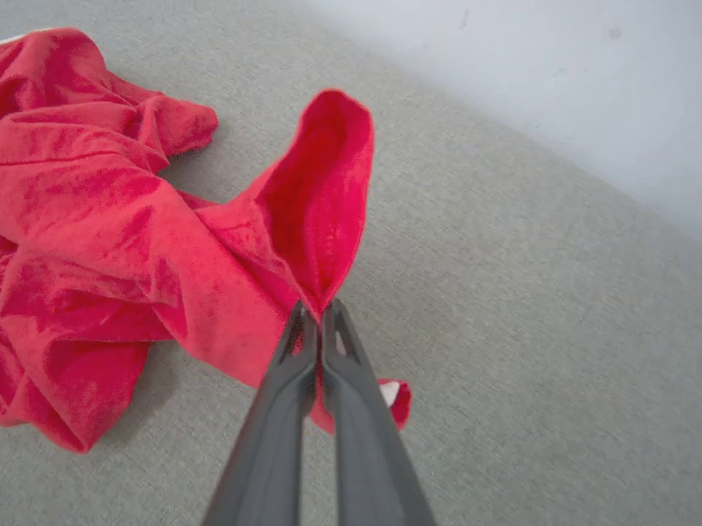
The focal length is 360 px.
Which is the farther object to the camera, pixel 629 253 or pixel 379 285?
pixel 629 253

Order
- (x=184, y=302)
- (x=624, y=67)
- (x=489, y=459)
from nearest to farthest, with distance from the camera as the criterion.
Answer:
(x=184, y=302) < (x=489, y=459) < (x=624, y=67)

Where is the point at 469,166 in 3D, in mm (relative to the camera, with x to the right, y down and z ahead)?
(92, -75, 293)

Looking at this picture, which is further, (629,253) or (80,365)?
(629,253)

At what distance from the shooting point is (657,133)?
13.67 inches

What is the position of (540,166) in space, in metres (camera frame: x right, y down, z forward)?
(0.154, -0.079, 0.308)

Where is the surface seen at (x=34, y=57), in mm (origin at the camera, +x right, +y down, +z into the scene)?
(-191, -125, 195)

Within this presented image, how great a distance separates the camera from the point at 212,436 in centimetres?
18.7

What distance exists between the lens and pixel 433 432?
0.205 meters

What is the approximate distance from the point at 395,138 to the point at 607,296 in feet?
0.621

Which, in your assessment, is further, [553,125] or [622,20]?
[553,125]

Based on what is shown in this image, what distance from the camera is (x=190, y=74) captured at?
29.0 centimetres

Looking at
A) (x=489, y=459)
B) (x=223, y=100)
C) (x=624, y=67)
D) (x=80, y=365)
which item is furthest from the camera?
(x=624, y=67)

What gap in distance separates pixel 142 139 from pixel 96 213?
2.74 inches

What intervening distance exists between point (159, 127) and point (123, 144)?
0.041 m

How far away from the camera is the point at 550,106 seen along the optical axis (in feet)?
1.265

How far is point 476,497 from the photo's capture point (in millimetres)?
196

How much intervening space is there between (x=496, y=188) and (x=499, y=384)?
146 millimetres

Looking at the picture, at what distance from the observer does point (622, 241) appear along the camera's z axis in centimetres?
28.7

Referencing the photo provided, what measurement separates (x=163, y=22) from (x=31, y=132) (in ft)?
0.715

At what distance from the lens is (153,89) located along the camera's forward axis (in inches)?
10.83

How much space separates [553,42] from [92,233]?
0.399 m

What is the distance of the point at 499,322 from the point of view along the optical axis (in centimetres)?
23.8
